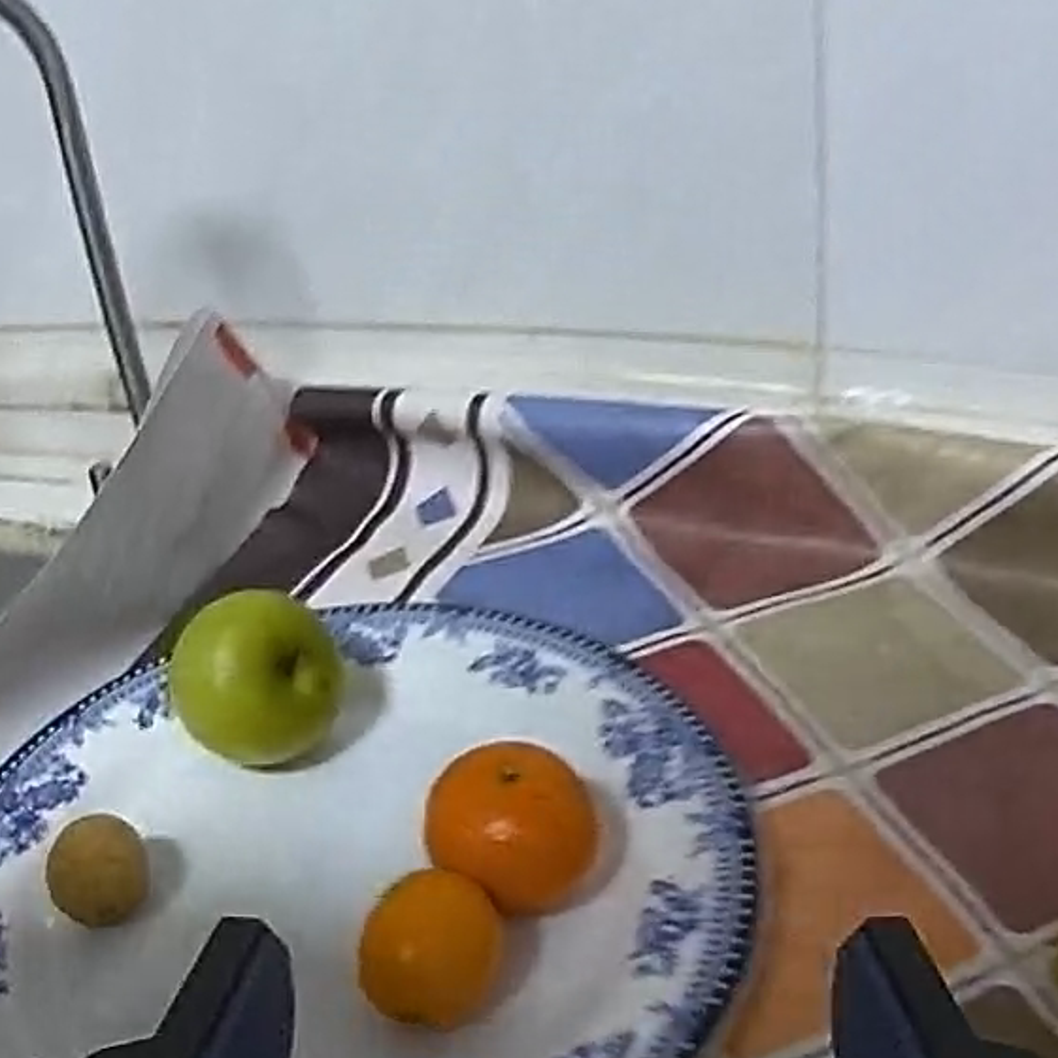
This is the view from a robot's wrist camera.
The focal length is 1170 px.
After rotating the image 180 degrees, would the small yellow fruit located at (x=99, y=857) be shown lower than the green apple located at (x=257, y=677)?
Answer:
No
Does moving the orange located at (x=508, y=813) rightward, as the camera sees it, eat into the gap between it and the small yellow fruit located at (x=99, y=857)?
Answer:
No
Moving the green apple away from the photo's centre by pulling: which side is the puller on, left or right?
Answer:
Left
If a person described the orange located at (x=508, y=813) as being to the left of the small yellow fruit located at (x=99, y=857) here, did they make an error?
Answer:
Yes
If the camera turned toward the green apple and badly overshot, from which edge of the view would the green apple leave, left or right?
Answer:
Right
